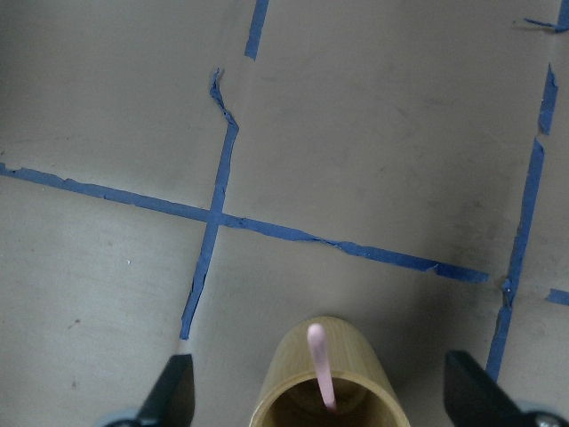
Input: How far away from the fingertips is the cup near (289, 402)? Reply in plain English.
Output: Right now, the cup near (289, 402) is 17 centimeters from the gripper tips.
